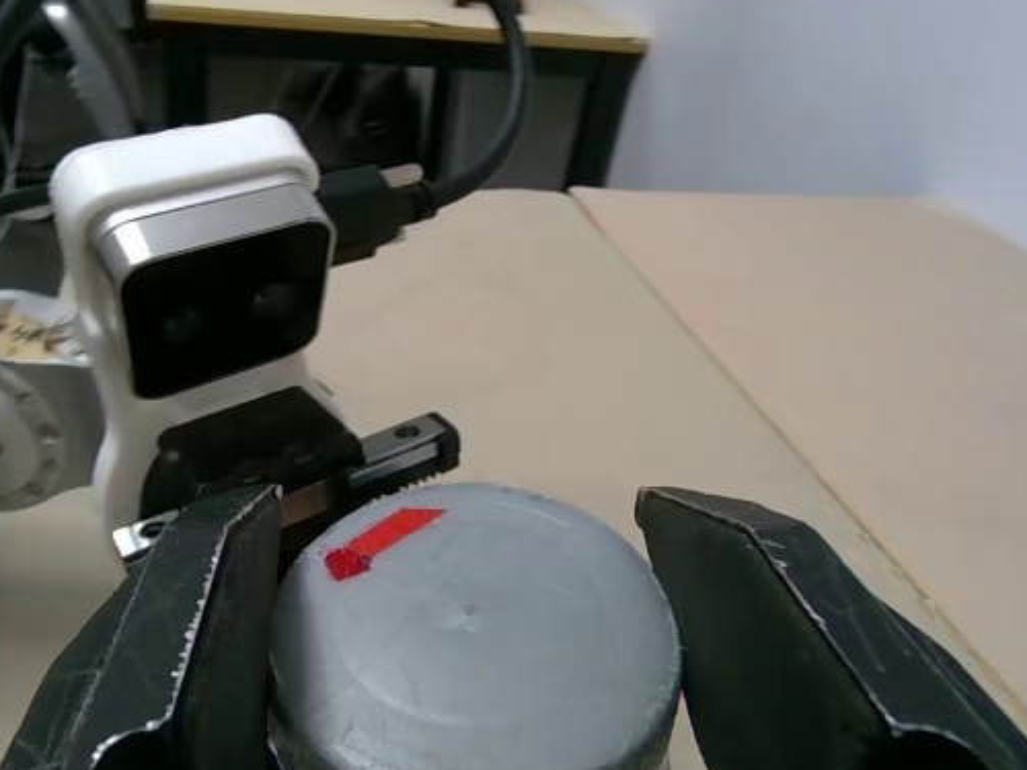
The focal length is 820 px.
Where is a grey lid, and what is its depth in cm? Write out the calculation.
Pixel: (479, 686)
Edges: (276, 671), (678, 671)
Span in pixels = 678 − 276 = 402 px
Real span ≈ 4.1 cm
Distance from the camera = focal length × real span / span in pixels = 820 × 4.1 / 402 = 8.4 cm
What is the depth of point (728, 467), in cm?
40.7
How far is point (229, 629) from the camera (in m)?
0.073
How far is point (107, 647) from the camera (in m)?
0.065
